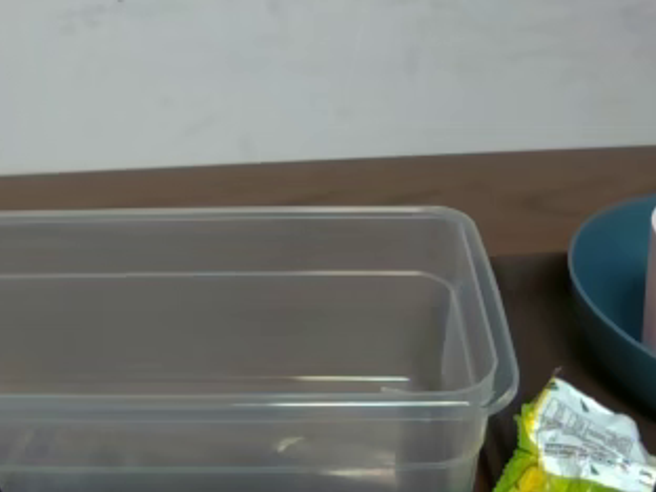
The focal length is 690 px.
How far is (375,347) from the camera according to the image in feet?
1.18

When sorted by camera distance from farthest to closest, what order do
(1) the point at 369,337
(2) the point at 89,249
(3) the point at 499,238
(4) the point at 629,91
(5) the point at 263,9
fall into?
(4) the point at 629,91, (5) the point at 263,9, (3) the point at 499,238, (1) the point at 369,337, (2) the point at 89,249

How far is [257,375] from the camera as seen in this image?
0.37 metres

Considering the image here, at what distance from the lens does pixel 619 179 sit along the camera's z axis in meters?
0.56

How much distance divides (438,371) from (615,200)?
0.883 feet

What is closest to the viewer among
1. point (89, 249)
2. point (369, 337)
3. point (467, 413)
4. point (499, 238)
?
point (467, 413)

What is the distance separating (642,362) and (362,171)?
0.34 metres

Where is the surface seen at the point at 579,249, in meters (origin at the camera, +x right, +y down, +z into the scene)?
(0.138, 0.002, 0.373)

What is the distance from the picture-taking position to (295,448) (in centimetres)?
22.4

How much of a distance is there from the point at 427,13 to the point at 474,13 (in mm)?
38

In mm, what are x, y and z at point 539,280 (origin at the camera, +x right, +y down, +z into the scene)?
(133, 22, 429)

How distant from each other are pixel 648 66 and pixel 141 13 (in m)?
0.42

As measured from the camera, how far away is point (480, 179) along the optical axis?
0.57 meters

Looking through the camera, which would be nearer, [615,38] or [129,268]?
[129,268]

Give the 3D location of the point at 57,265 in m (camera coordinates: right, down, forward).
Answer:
(-0.133, 0.010, 0.337)

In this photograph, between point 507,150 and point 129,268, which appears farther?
point 507,150

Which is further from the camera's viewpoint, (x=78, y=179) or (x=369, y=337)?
(x=78, y=179)

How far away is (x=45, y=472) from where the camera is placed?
23.4cm

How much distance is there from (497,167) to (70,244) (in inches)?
14.93

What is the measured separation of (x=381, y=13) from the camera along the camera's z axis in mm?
554

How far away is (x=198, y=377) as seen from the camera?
365 mm

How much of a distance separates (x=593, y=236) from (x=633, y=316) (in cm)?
5.0

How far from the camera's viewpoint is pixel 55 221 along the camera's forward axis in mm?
325
